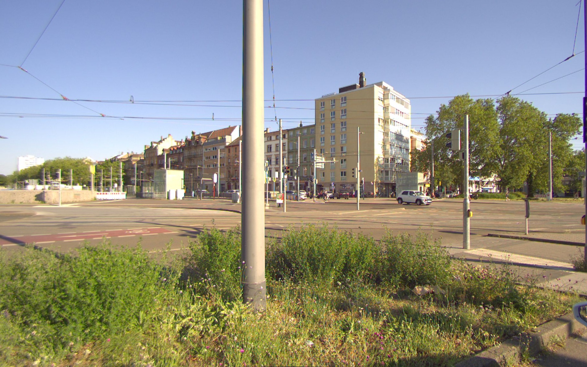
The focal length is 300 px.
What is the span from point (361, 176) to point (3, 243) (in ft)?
159

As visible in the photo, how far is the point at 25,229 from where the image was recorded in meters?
10.8

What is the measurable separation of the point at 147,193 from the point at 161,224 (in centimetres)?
4582

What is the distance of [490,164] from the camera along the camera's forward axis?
59001mm

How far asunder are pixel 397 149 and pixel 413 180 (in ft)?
82.1

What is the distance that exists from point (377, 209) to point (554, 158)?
56068 mm

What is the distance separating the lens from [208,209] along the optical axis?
21.5 meters

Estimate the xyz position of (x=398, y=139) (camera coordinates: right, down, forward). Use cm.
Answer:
(2369, -1033, 6968)

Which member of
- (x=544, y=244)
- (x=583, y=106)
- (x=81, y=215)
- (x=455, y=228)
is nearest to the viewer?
(x=583, y=106)

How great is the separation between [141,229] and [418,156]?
5958 centimetres

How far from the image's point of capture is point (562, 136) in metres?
60.5

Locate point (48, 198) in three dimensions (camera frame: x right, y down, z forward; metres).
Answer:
(-26.27, 1.32, 31.99)

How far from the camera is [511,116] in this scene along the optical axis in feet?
191

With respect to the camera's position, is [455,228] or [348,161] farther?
[348,161]

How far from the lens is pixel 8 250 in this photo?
7.34 meters

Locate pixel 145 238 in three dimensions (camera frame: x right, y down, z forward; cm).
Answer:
(-461, 154, 922)

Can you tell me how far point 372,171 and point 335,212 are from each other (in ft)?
152

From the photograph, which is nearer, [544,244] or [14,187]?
[544,244]

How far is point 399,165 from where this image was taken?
70.4 meters

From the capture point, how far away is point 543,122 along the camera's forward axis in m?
63.1

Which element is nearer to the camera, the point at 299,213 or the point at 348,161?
the point at 299,213

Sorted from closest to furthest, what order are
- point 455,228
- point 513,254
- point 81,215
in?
1. point 513,254
2. point 455,228
3. point 81,215

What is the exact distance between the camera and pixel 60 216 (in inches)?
614
